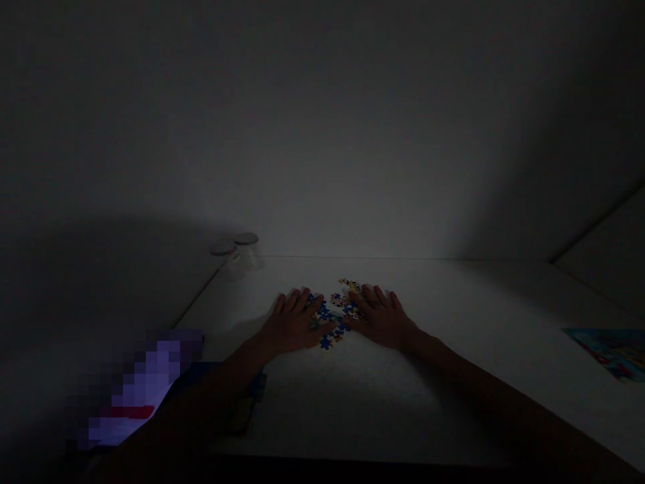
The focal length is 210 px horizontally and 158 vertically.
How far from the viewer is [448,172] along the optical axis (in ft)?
1.70

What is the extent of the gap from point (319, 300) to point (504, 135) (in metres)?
0.66

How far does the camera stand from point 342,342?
14.51 inches

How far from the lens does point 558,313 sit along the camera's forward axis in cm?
44.9

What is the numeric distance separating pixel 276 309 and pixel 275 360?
11.3 cm

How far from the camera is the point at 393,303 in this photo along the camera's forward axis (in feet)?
1.45

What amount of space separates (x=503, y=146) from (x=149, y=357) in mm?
892

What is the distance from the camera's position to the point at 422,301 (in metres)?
0.52

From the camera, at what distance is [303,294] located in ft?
1.50

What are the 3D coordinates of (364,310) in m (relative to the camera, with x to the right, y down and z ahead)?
(0.085, 0.185, 0.427)

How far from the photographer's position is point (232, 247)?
46.5cm

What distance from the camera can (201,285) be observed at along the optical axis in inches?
18.80

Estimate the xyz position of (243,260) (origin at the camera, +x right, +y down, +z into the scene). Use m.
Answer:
(-0.199, 0.062, 0.524)

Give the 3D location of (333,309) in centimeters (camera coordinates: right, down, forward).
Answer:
(2.3, 18.7, 43.8)

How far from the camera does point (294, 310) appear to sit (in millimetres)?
423
